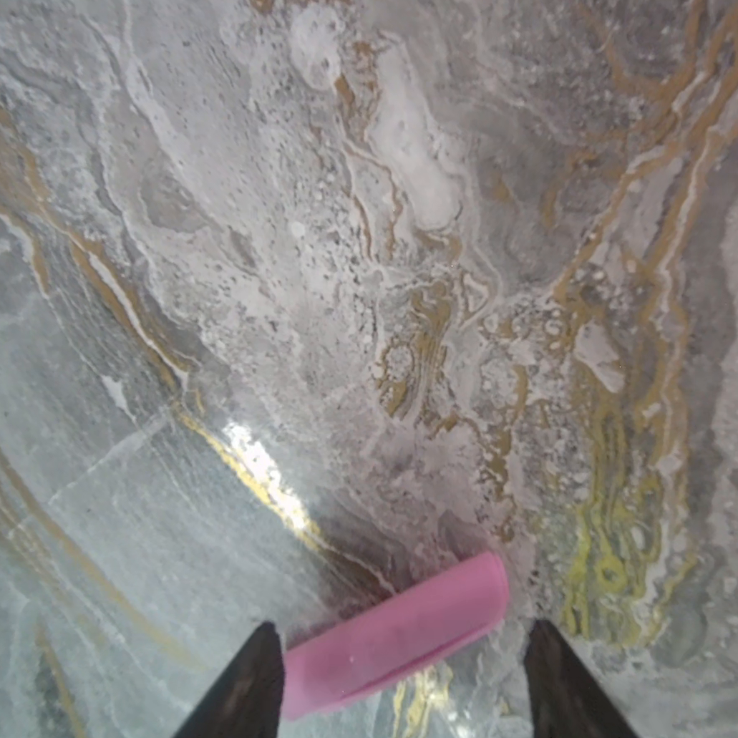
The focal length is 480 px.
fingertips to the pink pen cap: 1.5 centimetres
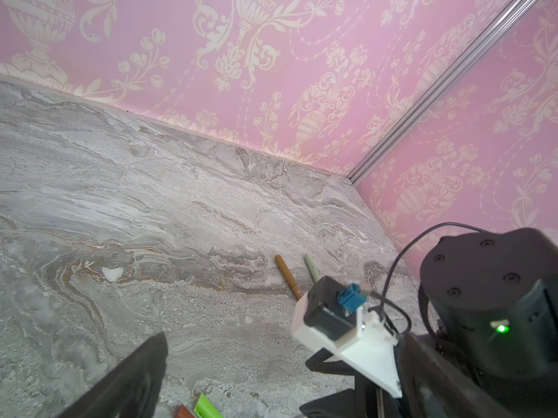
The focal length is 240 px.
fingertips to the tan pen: 32.8 centimetres
